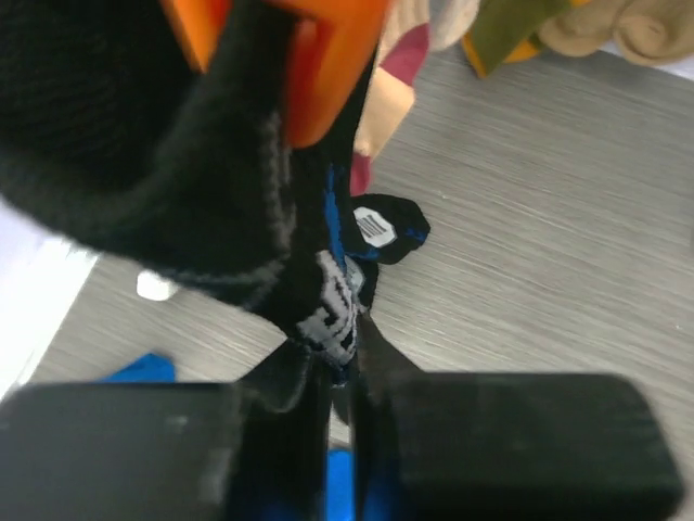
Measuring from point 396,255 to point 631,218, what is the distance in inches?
9.39

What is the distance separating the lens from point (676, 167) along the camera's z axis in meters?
0.420

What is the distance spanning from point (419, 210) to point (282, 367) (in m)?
0.318

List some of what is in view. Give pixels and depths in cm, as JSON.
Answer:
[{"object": "orange clip", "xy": [326, 76], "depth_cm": 6.3}]

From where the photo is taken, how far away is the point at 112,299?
38.8 centimetres

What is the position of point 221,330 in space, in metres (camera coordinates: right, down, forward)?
(-0.113, 0.061, 0.381)

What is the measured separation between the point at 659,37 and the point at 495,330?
0.933ft

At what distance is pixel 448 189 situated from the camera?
41.6 cm

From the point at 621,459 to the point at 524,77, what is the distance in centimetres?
49.6

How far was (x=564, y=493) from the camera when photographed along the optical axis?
29 mm

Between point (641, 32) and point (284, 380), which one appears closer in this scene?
point (284, 380)

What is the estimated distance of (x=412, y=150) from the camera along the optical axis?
427 millimetres

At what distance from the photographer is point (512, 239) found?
15.84 inches

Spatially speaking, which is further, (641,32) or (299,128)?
(641,32)

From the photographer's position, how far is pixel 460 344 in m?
0.378

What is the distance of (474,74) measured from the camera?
0.449m

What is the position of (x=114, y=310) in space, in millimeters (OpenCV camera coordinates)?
(-214, 44, 386)

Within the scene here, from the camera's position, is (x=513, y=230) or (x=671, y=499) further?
(x=513, y=230)
